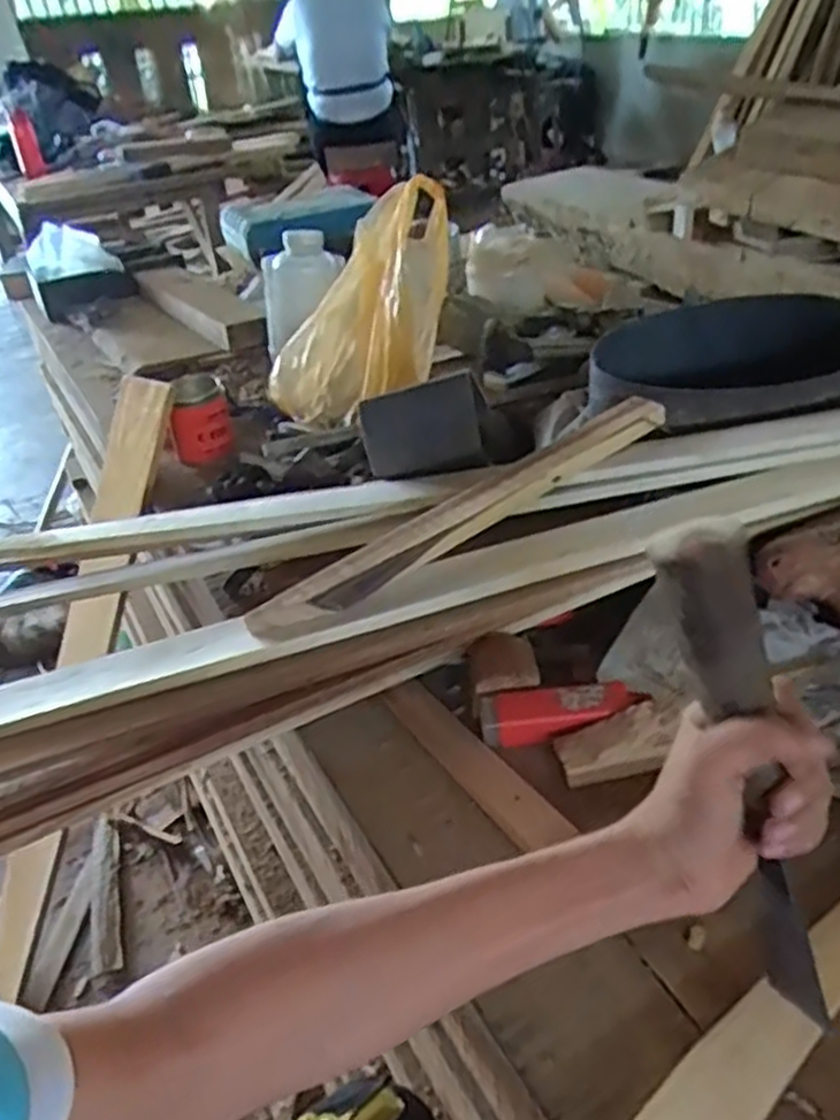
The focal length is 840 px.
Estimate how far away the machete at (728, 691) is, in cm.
37.0
